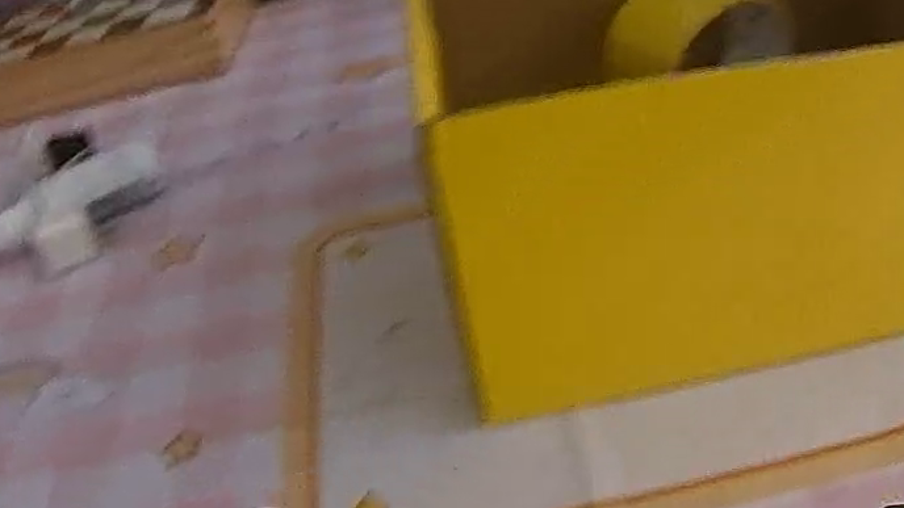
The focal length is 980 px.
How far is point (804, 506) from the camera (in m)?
0.30
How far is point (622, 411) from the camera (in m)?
0.34
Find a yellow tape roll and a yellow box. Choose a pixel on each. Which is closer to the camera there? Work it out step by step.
Yellow tape roll: at (698, 22), depth ≈ 41.7 cm
Yellow box: at (770, 167), depth ≈ 29.5 cm
Depths: 29.5 < 41.7
Answer: yellow box
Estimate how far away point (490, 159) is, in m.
0.28
